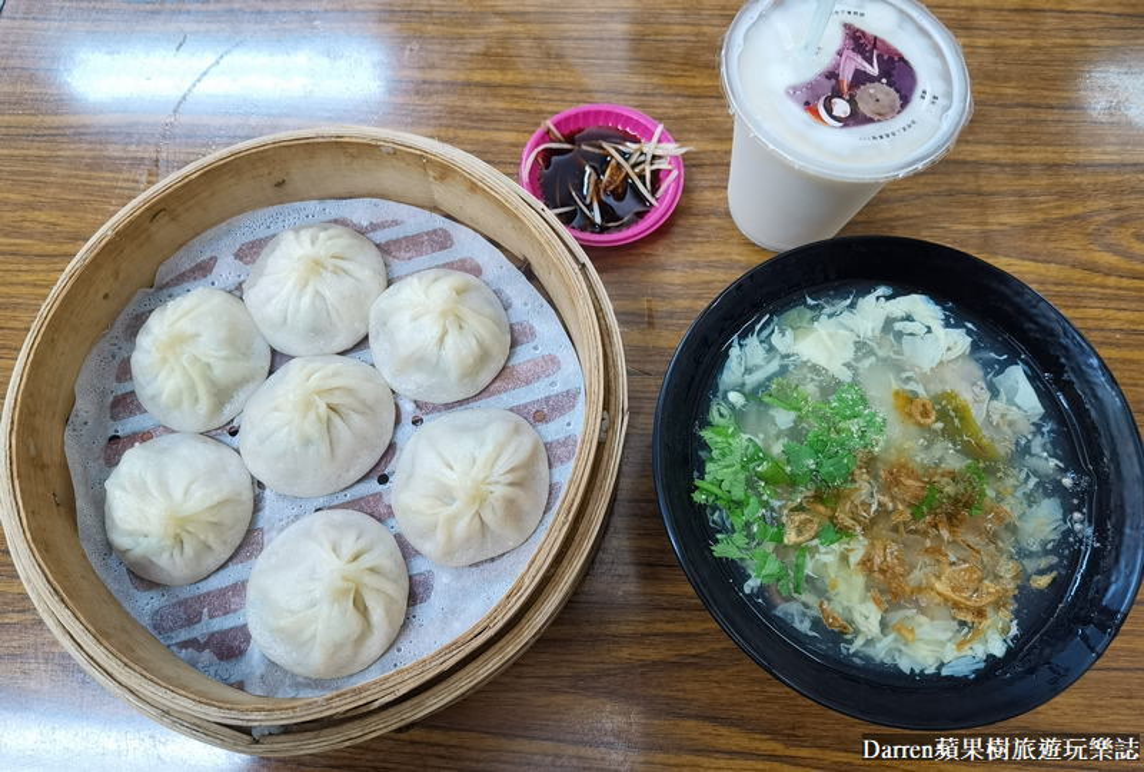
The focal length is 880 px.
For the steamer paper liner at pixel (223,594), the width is 204 millimetres.
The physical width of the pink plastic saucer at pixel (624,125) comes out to 67 millimetres.
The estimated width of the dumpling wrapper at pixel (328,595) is 62 millimetres.
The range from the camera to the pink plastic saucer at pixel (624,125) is 393 millimetres.
